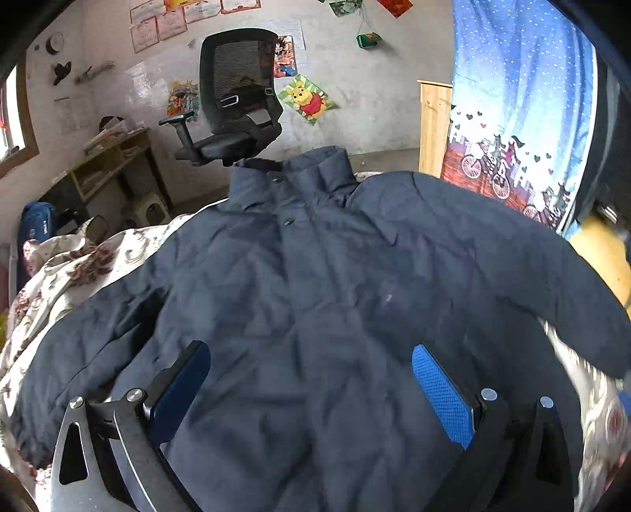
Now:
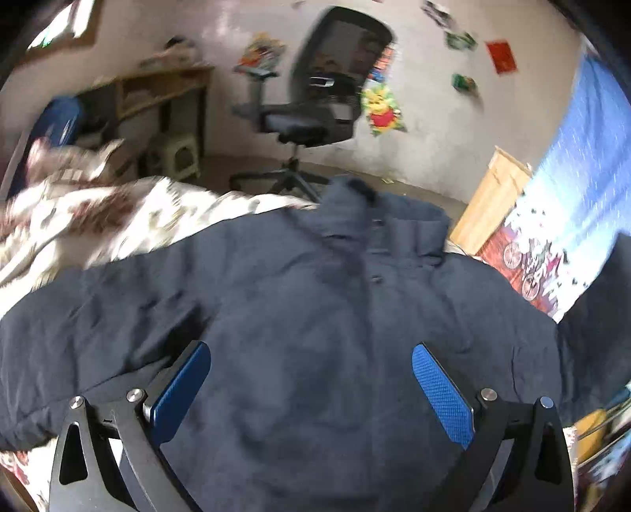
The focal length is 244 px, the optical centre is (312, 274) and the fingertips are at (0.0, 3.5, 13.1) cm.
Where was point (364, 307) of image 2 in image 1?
[277, 243]
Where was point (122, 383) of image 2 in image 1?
[111, 347]
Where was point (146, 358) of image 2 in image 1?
[126, 327]
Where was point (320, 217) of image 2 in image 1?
[233, 198]
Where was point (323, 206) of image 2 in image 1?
[232, 189]
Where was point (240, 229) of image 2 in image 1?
[181, 231]
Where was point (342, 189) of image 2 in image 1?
[241, 170]
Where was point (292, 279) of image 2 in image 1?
[215, 244]
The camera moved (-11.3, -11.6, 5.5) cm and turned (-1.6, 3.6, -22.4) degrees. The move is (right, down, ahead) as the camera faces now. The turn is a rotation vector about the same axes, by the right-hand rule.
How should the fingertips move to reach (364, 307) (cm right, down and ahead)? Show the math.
In image 1: (277, 243)
Lens distortion: small
Corrected for the turn = (277, 243) rotated by (1.6, -3.6, 22.4) degrees = (277, 222)
Parallax in x = 277 - 364 = -87 px
Pixels from centre = 277 - 312 = -35 px
Depth = (focal length * move right - pixels from centre * move ahead) / parallax = (244 * (-11.3) - (-35) * 5.5) / (-87) = (-2757.2 - (-192.5)) / (-87) = -2564.7 / (-87) = 29.5 cm
Right of the camera: about 6.5 cm
Down from the camera: about 4.1 cm
From the fingertips = (right, down, depth) - fingertips = (6.5, 4.1, 29.5) - (0.0, 3.5, 13.1) = (6.5, 0.6, 16.4) cm
Between the fingers? no
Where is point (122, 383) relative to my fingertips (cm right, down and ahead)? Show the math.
In image 1: (111, 347)
Lens distortion: too large to triangulate
Depth: about 14.9 cm
Right of the camera: about -16.8 cm
Down from the camera: about 9.7 cm
From the fingertips = (right, down, depth) - fingertips = (-16.8, 9.7, 14.9) - (0.0, 3.5, 13.1) = (-16.8, 6.2, 1.8) cm
Between the fingers? no
